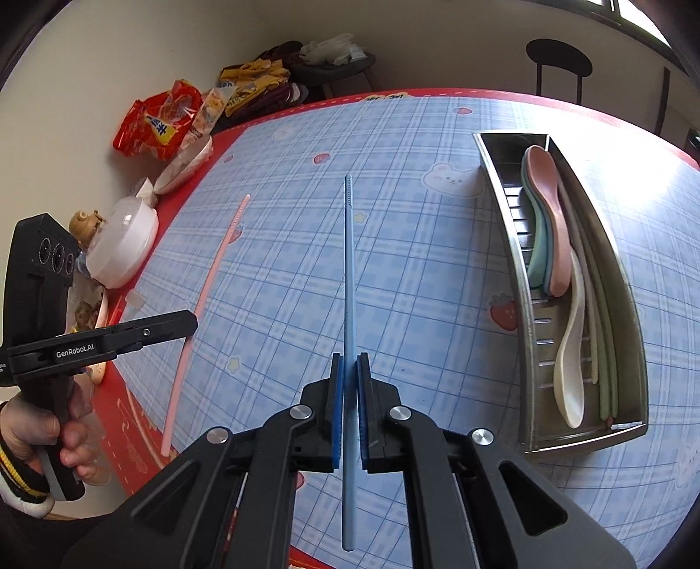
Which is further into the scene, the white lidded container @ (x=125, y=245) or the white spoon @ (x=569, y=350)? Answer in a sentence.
The white lidded container is farther.
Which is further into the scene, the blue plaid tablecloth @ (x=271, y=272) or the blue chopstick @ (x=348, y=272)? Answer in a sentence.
The blue plaid tablecloth is farther.
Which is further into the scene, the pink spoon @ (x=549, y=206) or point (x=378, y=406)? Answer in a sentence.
The pink spoon @ (x=549, y=206) is farther.
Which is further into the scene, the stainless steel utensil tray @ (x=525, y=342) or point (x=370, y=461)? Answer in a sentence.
The stainless steel utensil tray @ (x=525, y=342) is farther.
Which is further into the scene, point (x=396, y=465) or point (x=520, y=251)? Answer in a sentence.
Point (x=520, y=251) is farther.
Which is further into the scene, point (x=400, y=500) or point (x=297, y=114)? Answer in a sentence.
Point (x=297, y=114) is farther.
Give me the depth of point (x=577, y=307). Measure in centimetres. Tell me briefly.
Roughly 13.5 centimetres from the viewpoint.
